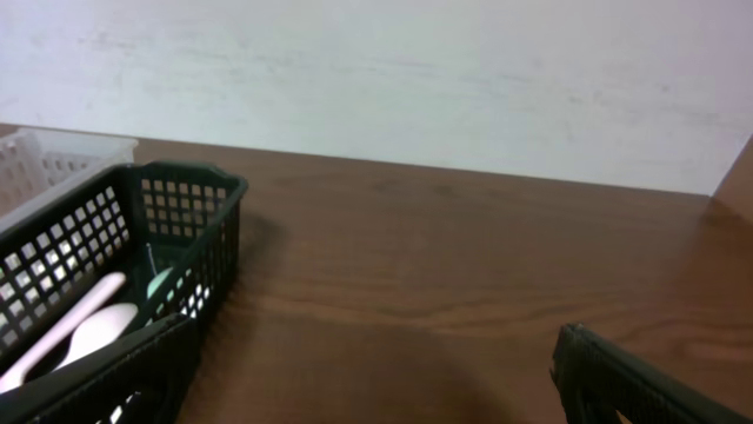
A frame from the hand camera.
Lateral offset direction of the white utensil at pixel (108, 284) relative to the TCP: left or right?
left
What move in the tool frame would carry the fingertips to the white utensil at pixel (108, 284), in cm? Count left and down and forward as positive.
(22.4, 11.8, 19.1)
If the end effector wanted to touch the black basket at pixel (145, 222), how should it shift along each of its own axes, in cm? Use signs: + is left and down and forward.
(22.0, 9.0, 25.3)
